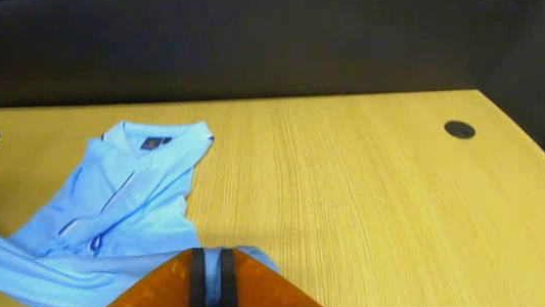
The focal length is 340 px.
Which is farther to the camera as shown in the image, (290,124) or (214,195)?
(290,124)

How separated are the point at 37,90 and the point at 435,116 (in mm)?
697

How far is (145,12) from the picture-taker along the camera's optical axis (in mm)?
394

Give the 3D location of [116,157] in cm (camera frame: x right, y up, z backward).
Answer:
(-20.0, -1.0, -38.8)

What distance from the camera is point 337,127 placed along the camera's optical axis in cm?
46.0

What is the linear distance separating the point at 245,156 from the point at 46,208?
253mm

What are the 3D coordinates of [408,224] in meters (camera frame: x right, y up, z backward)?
(0.140, -0.084, -0.308)

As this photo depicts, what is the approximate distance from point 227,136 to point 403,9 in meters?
0.346

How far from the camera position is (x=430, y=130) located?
0.440 m

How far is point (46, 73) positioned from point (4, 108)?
0.716 feet

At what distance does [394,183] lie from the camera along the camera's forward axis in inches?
14.13

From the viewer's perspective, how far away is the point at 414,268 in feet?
0.866

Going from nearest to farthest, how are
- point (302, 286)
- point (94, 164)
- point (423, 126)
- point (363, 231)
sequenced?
point (302, 286), point (363, 231), point (94, 164), point (423, 126)

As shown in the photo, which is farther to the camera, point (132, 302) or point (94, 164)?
point (94, 164)

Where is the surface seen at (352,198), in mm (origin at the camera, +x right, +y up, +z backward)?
(87, -55, -346)

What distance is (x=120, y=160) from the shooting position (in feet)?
1.257

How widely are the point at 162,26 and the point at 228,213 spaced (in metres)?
0.311

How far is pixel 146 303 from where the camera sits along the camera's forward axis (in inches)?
3.88

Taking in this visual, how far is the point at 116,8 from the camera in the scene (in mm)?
380

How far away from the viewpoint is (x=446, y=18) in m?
0.443

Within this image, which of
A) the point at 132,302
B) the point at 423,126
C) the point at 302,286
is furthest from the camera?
the point at 423,126

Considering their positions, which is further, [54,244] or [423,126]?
[423,126]

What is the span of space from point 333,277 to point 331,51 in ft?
1.213
